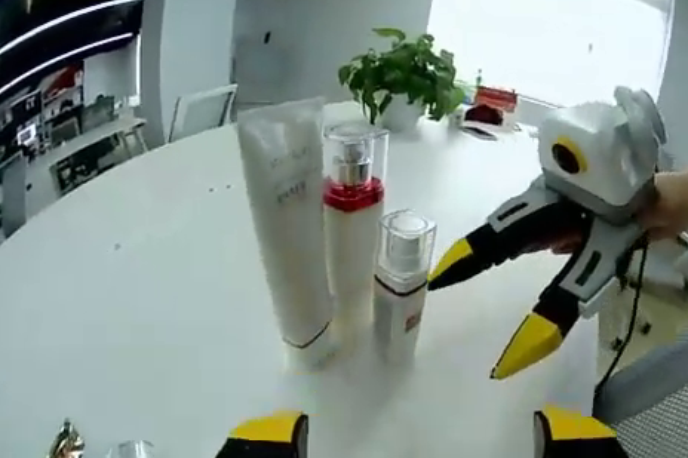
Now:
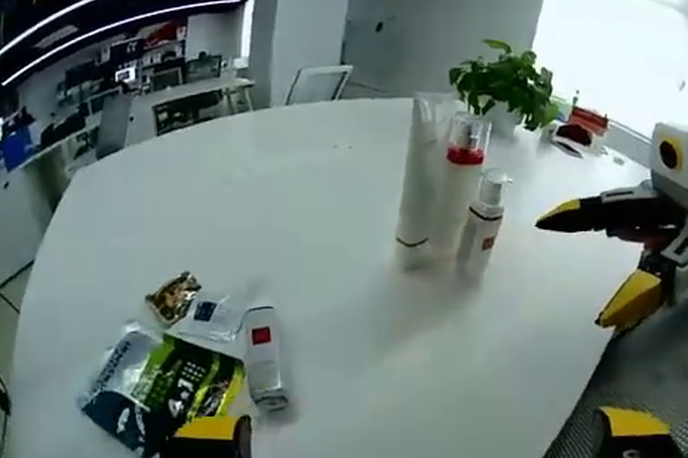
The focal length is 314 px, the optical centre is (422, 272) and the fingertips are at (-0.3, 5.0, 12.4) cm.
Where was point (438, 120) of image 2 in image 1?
[295, 153]
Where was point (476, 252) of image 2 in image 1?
[398, 335]
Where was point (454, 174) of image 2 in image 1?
[343, 221]
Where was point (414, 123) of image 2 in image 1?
[247, 172]
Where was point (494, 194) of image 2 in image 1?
[409, 255]
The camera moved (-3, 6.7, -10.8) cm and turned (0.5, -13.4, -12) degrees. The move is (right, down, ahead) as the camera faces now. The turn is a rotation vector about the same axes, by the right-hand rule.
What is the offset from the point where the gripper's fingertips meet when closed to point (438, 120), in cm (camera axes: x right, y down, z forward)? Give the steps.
In image 1: (295, 153)
Lens distortion: too large to triangulate
Depth: about 25.7 cm
Right of the camera: about 1.4 cm
Down from the camera: about -13.6 cm
From the fingertips = (right, down, depth) - fingertips = (1.4, -13.6, 25.7) - (-0.3, 5.0, 12.4) = (1.7, -18.6, 13.3) cm
Between the fingers? no
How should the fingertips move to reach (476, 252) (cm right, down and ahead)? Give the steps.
In image 1: (398, 335)
Lens distortion: small
Corrected for the turn = (398, 335) rotated by (-0.5, 13.4, 12) degrees = (458, 339)
Parallax in y = 339 - 252 = 87 px
Pixels from centre = 339 - 272 = 67 px
Depth = (focal length * move down - pixels from centre * move ahead) / parallax = (314 * 6.7 - 67 * (-10.8)) / 87 = (2103.8 - (-723.6)) / 87 = 2827.4 / 87 = 32.5 cm
Right of the camera = (x - centre x) * depth / focal length = (476 - 422) * 32.5 / 314 = 5.6 cm
Down from the camera = (y - centre y) * depth / focal length = (252 - 272) * 32.5 / 314 = -2.1 cm
From the fingertips = (right, down, depth) - fingertips = (5.6, -2.1, 32.5) - (-0.3, 5.0, 12.4) = (5.9, -7.1, 20.1) cm
Between the fingers? no
